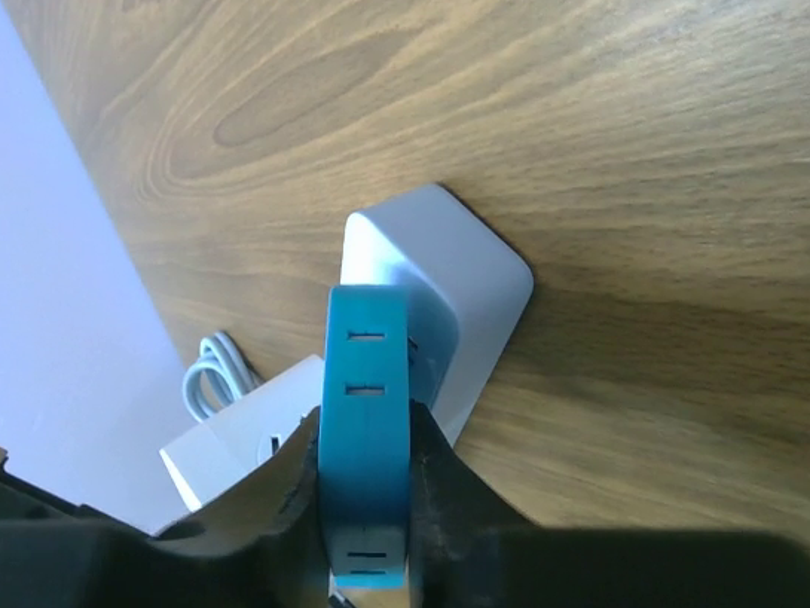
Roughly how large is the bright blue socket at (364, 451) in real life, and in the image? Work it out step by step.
Physical span ~ 6.3 cm
Edge pixels: (364, 286), (364, 586)
Span in the image = 586 - 286 = 300 px
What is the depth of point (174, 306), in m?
0.554
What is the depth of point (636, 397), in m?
0.132
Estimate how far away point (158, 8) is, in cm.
25.0
